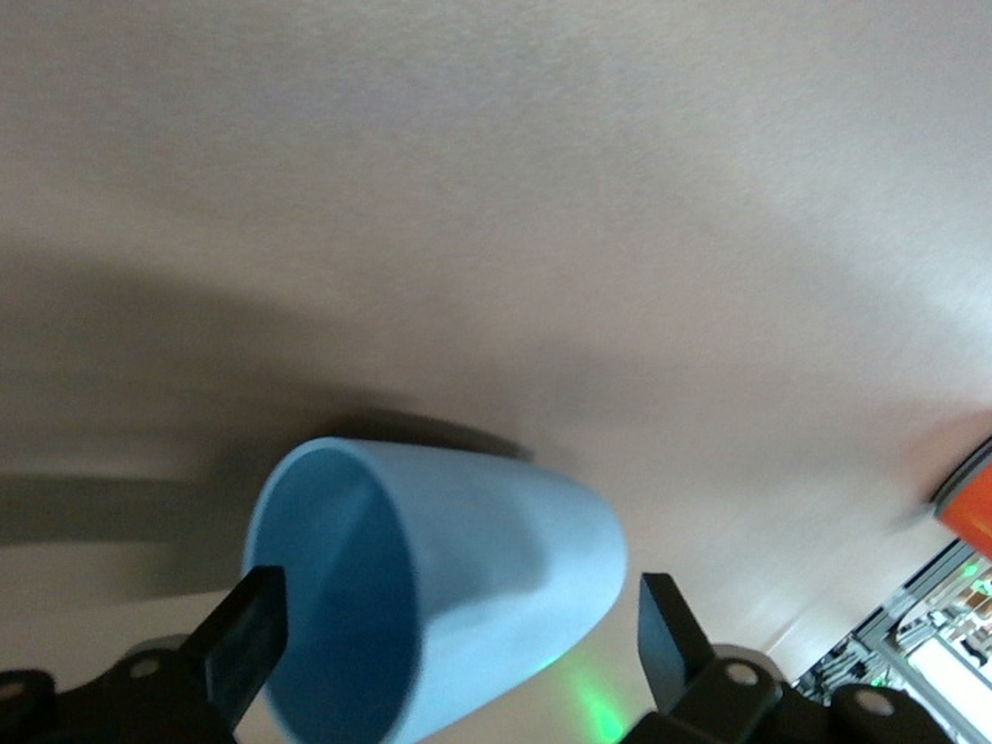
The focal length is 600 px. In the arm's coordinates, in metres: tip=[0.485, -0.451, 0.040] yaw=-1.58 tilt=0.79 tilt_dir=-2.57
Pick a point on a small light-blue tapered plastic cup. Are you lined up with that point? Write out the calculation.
Small light-blue tapered plastic cup: pixel (445, 569)
Going straight down, the gripper lands at: (463, 605)
Error right in the picture ≈ -0.007 m
Error up in the picture ≈ 0.038 m
Picture right, in the arm's axes = (cos(yaw), sin(yaw)) = (cos(-1.58), sin(-1.58)) = (-0.009, -1.000)
Picture up, in the arm's axes = (-sin(yaw), cos(yaw)) = (1.000, -0.009)
Move = error right × picture right + error up × picture up = -0.007 × (-0.009, -1.000) + 0.038 × (1.000, -0.009) = (0.038, 0.007) m
Target = tip + move = (0.485, -0.451) + (0.038, 0.007) = (0.523, -0.444) m
Length of the move = √(0.038² + 0.007²) = 0.039 m
Lined up (within 0.02 m)? 0.039 ≥ 0.02, so no
